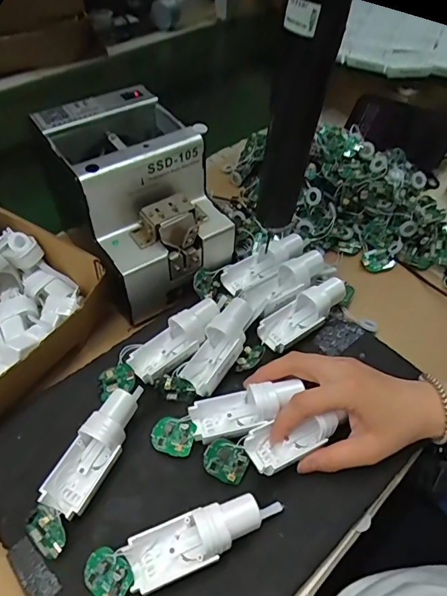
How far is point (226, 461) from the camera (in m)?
0.336
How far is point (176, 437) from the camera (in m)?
0.354
